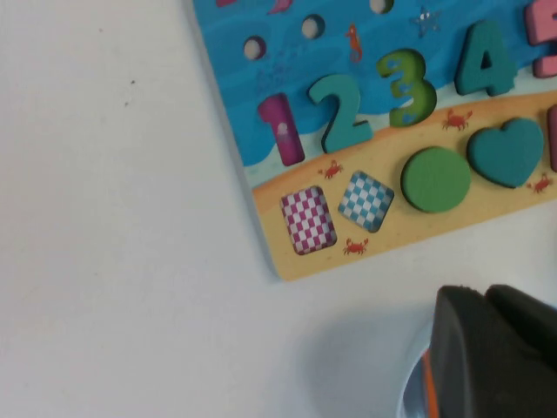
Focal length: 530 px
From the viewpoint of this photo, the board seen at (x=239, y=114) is 28 centimetres away.
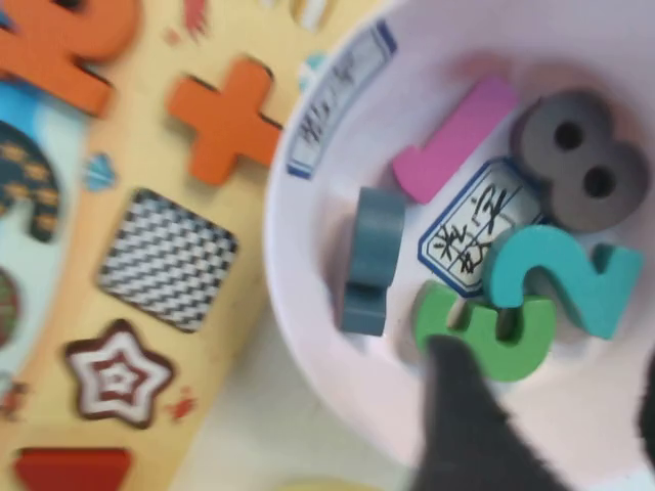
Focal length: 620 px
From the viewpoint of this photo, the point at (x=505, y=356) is 18 centimetres away.
